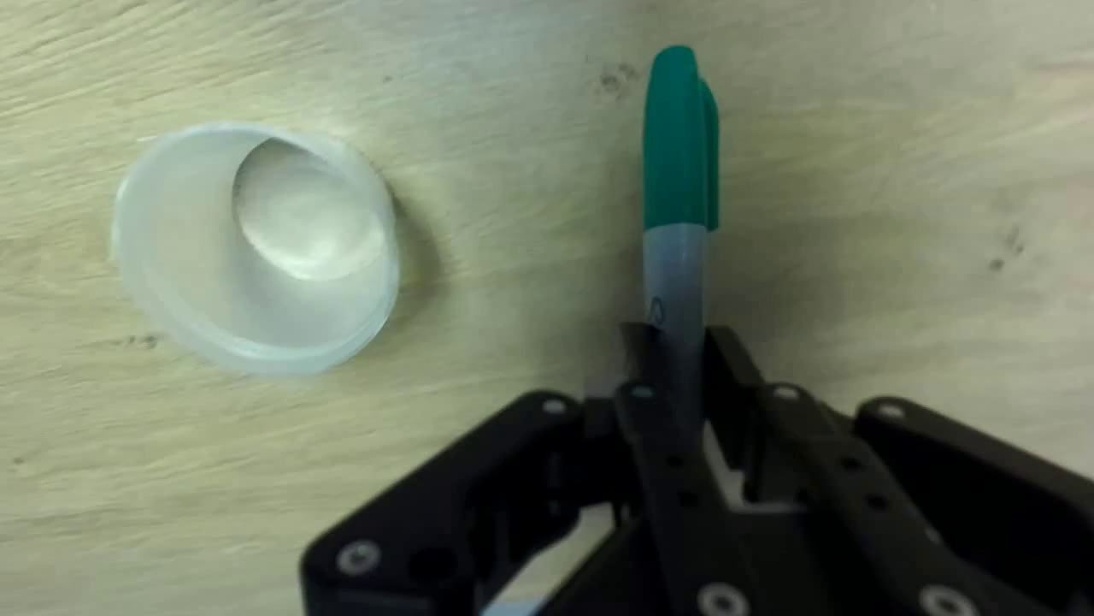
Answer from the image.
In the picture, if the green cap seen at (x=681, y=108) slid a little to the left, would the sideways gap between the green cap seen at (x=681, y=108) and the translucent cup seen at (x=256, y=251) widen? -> no
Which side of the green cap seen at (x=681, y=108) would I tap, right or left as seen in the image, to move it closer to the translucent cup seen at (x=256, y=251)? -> right
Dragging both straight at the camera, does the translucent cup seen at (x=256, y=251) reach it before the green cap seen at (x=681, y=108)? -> no
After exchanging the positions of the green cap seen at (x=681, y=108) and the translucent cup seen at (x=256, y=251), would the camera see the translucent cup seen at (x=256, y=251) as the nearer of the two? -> yes
